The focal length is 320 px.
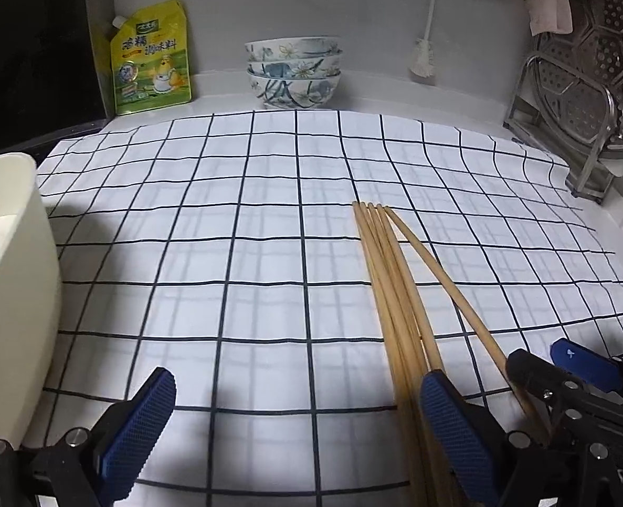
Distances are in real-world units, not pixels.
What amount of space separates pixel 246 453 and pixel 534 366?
145 millimetres

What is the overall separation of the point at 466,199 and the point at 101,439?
31.3cm

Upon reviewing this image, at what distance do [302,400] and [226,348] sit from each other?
48mm

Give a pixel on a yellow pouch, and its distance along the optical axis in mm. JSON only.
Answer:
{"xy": [149, 64], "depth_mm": 377}

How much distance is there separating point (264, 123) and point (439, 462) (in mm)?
333

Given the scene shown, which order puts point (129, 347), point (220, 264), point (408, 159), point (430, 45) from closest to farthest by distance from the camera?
point (129, 347) < point (220, 264) < point (408, 159) < point (430, 45)

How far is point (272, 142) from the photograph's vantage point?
310 millimetres

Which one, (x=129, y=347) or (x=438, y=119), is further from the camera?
(x=438, y=119)

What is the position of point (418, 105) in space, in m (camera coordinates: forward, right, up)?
(0.470, 0.175, 0.245)

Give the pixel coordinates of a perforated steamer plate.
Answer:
(614, 72)

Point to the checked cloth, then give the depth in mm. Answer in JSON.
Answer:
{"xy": [246, 224], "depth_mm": 226}

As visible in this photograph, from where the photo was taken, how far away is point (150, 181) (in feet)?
0.862

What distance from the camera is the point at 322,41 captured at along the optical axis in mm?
302

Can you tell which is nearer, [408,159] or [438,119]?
[408,159]

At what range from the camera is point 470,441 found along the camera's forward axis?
69 millimetres

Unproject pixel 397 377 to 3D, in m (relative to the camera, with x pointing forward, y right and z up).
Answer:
(0.148, 0.044, -0.061)

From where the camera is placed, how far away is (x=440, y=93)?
0.456 meters

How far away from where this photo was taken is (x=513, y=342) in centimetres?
16.9

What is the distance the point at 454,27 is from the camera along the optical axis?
0.379 m

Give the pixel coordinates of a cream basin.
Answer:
(10, 298)

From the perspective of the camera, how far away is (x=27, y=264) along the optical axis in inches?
4.21
